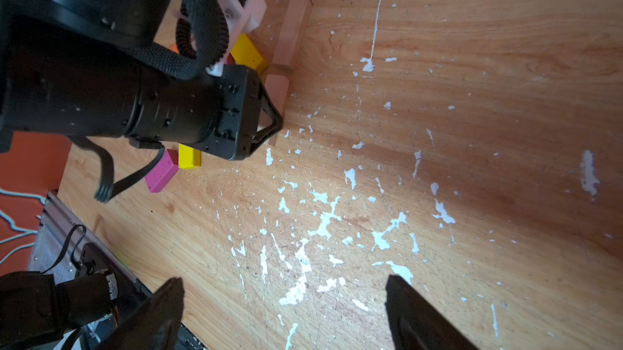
Q1. Pick the magenta block at <165, 169> as your reference: is the orange block at <296, 20> to the left or to the right in the frame?
A1. right

Q2. Based on this camera view, which vertical direction (down or up) increases the gripper's clearance from the orange block at <296, 20>?
A2. down

Q3. From the yellow block at <256, 60>, is the gripper toward the left or right edge of the image?
A3. right

Q4. Would the gripper's fingertips be short of the yellow block at <256, 60> after a 56 centimetres push forward?
A4. no

Q5. With respect to the picture, does the yellow block at <256, 60> head down or up to reach the magenta block at <165, 169>?
A5. down

